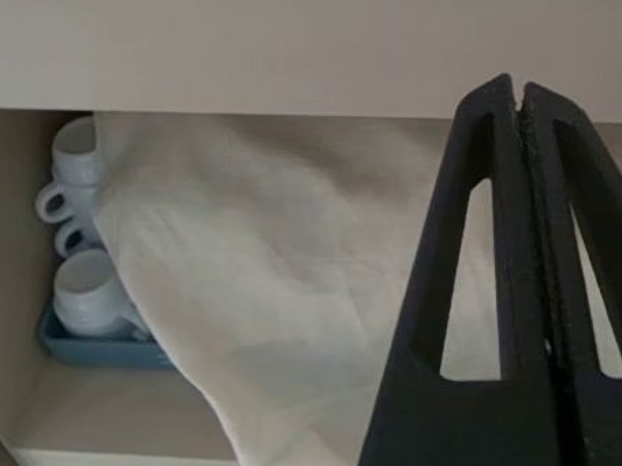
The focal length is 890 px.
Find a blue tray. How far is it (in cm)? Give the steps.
Position in the image: (78, 351)
Endpoints: (37, 327), (157, 368)
Span in the image = sqrt((157 - 37)^2 + (368 - 327)^2) = 127 px
True span: about 11.1 cm
Distance = focal length * true span / span in the image = 890 * 11.1 / 127 = 77.8 cm
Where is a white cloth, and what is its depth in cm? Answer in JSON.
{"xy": [260, 208], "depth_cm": 70.7}
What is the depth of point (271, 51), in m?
0.42
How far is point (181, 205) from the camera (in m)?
0.71
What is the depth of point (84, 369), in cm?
79.0
